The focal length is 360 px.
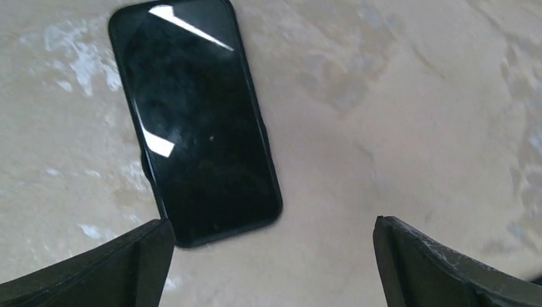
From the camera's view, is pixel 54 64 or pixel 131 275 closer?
pixel 131 275

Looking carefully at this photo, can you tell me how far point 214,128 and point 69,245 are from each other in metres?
0.12

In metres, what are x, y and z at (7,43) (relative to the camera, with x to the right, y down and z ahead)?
(-0.154, -0.064, 0.221)

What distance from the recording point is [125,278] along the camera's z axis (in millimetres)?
107

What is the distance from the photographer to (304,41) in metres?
0.24

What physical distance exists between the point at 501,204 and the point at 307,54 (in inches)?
7.31

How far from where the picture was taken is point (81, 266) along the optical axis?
93 millimetres

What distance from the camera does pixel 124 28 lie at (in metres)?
0.22

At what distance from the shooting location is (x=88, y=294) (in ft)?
0.29

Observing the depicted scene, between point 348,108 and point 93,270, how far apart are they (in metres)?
0.19

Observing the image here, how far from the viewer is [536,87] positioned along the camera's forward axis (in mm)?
264

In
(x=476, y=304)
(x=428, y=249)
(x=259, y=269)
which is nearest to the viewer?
(x=476, y=304)

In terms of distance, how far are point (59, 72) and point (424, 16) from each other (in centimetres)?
24.4

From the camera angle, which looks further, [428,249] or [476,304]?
[428,249]

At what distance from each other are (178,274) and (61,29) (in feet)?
0.55

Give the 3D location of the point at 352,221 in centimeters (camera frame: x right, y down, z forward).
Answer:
(5.7, 4.8, 24.7)

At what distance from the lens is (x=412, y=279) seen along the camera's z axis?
0.10 metres

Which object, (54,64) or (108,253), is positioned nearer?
(108,253)

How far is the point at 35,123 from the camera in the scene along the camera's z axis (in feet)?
0.73

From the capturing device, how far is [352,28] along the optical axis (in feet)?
0.81

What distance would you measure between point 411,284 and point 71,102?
0.703 ft

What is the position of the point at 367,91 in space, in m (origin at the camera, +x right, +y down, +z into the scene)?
(0.068, -0.043, 0.248)

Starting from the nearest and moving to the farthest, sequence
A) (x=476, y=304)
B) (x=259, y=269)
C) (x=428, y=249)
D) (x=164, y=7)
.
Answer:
(x=476, y=304) → (x=428, y=249) → (x=164, y=7) → (x=259, y=269)
